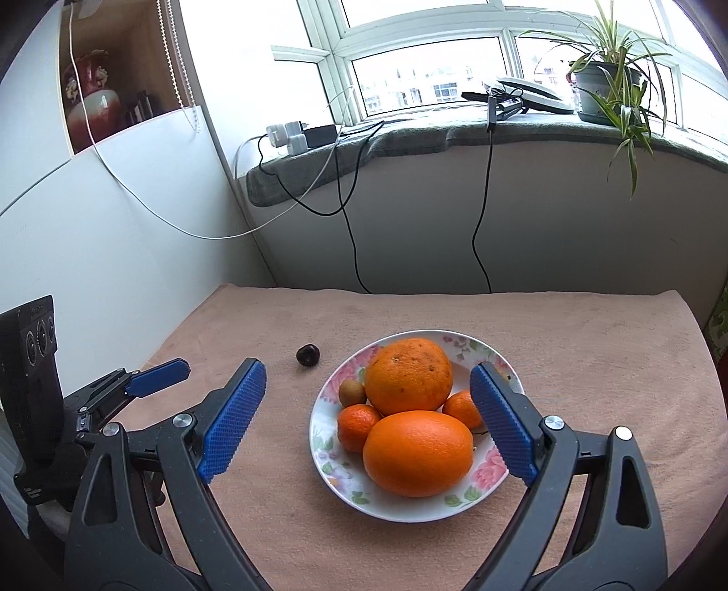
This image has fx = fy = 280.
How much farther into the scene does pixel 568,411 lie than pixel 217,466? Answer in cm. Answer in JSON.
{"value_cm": 11.8}
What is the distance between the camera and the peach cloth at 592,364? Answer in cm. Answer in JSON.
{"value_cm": 20.5}
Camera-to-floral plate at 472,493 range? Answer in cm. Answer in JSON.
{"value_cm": 14.1}
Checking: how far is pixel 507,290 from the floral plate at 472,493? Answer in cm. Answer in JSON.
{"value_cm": 39.6}
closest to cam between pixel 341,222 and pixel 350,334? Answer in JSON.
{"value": "pixel 350,334"}
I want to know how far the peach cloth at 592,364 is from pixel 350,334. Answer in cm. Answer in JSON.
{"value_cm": 28.3}
